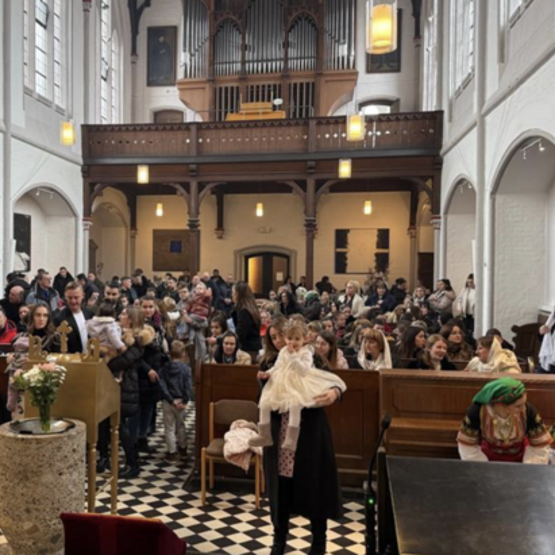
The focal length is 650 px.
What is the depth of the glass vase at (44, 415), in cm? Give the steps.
Endpoints: (45, 401), (45, 433)
True size ≈ 19.6 cm
Size in the image = 433 - 401 = 32 px
Distance = focal length · true size / size in the image = 650 · 19.6 / 32 = 398.1 cm
